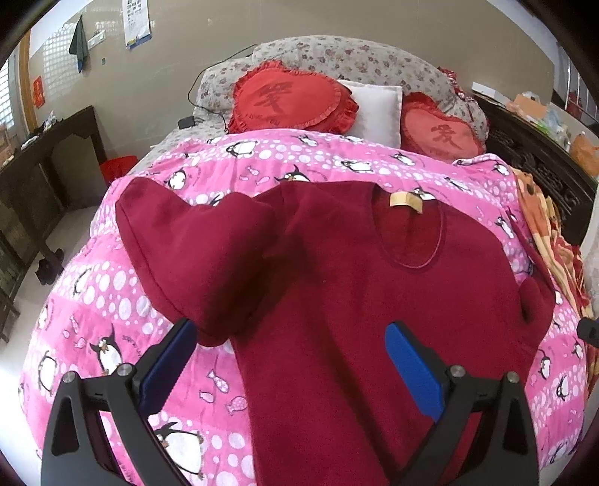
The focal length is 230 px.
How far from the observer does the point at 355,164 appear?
1.119ft

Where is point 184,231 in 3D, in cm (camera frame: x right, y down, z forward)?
(-11.0, -2.5, 22.1)

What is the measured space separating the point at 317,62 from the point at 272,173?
2.264 ft

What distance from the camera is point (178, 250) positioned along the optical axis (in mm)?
205

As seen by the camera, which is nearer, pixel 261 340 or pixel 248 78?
pixel 261 340

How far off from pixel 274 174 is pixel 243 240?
16.0 centimetres

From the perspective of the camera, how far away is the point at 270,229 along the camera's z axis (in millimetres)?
202

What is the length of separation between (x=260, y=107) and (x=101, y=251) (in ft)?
1.971

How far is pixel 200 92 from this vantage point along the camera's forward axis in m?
0.694

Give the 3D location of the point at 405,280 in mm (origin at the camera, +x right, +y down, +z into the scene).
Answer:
(124, 27, 223)

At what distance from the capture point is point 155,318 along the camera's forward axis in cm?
20.3

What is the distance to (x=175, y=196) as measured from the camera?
0.955 ft

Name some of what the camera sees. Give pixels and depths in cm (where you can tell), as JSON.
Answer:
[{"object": "dark wooden cabinet", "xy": [45, 160]}, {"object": "tan label", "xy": [407, 200], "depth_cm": 24.8}, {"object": "white pillow", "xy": [374, 107], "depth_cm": 60.6}, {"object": "pink penguin quilt", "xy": [93, 299]}]

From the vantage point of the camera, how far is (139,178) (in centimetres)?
30.8

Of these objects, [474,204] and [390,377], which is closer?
[390,377]

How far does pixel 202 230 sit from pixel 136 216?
0.173m

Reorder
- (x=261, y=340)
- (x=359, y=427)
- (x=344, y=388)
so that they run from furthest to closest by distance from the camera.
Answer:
(x=261, y=340)
(x=344, y=388)
(x=359, y=427)

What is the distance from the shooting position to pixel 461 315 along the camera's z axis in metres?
0.193
